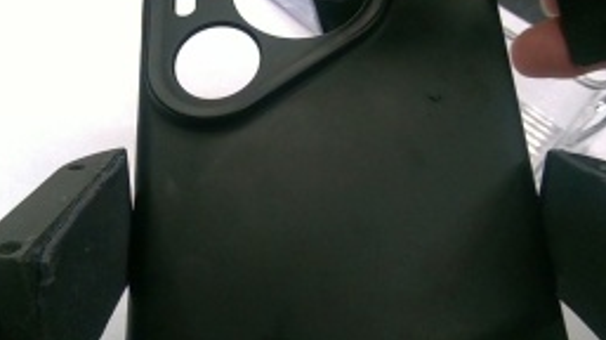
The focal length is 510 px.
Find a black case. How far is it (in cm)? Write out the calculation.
Position in the image: (347, 331)
Edge pixels: (137, 172), (529, 172)
Size in the image = 529 - 137 = 392 px
Physical size ≈ 7.1 cm
Distance = focal length · physical size / size in the image = 510 · 7.1 / 392 = 9.2 cm
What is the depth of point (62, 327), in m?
0.07
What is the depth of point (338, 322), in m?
0.09
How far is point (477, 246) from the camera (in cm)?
8.7
